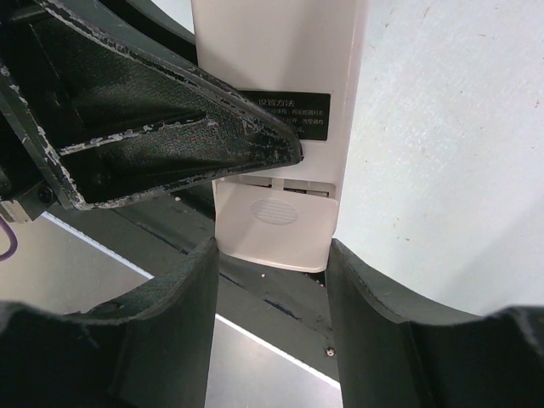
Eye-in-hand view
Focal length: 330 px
The ribbed battery cover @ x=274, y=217 is located 20 mm from the end effector's fingertips.
